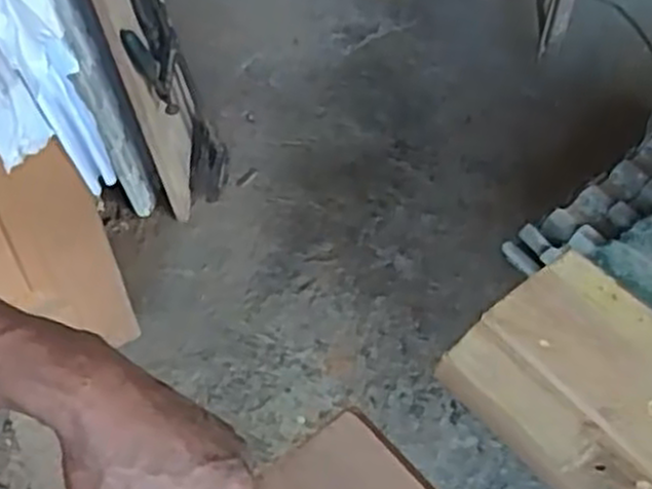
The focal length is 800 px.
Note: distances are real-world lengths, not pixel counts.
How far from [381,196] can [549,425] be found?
1.32 metres

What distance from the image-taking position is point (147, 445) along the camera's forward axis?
380 millimetres

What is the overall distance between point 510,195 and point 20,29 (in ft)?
3.60

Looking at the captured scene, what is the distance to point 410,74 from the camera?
210.0cm

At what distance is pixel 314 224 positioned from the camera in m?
1.73

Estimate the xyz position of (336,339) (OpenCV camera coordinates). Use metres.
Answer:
(0.019, 0.181, 1.535)

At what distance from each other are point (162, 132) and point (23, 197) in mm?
483

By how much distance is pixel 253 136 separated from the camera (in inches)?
75.25

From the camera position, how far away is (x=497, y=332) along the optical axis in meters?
0.53

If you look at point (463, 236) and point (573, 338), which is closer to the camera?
point (573, 338)

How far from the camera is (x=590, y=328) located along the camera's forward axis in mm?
523

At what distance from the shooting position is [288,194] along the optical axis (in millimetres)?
1802

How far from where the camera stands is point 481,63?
2.11 meters

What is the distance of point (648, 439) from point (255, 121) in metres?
1.55

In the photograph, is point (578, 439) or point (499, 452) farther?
point (499, 452)

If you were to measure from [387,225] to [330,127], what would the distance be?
1.162 feet

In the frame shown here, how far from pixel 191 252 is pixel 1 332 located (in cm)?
130.5

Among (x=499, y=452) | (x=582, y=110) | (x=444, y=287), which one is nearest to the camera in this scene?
(x=499, y=452)

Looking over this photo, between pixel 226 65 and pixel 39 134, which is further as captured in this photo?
pixel 226 65

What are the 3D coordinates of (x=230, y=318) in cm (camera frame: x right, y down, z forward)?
(-18.8, 14.5, 157.0)

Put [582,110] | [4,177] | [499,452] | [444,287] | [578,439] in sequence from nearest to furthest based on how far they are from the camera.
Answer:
[578,439] → [4,177] → [499,452] → [444,287] → [582,110]

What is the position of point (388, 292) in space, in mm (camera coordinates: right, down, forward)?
(128, 98, 1650)

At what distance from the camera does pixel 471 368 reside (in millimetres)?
513
